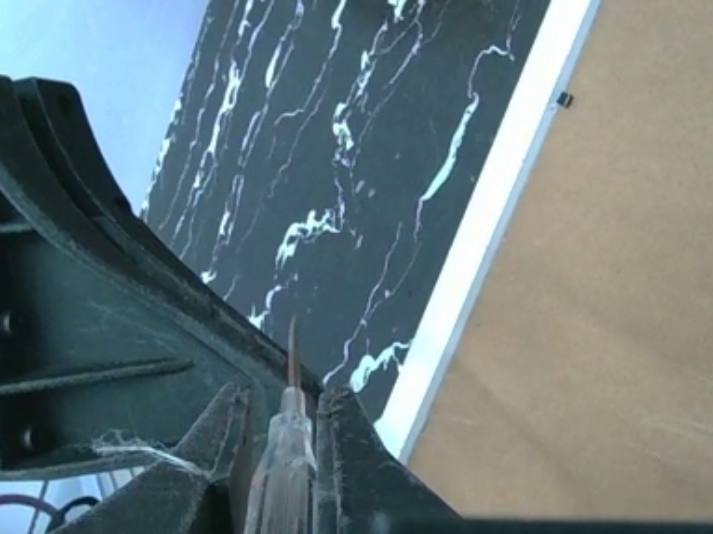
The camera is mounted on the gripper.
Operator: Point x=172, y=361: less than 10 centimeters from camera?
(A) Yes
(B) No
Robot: B
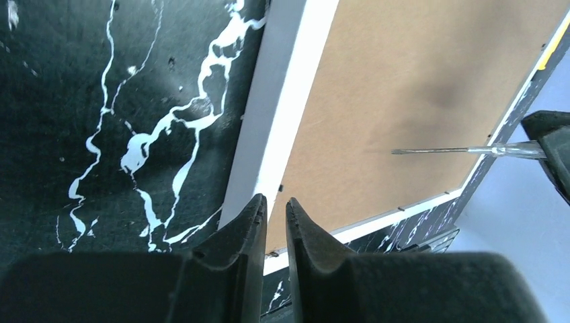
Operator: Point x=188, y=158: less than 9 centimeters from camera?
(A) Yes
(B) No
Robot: B
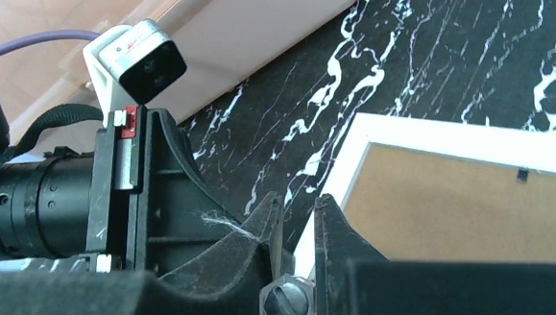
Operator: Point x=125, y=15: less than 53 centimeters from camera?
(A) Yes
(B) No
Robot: A
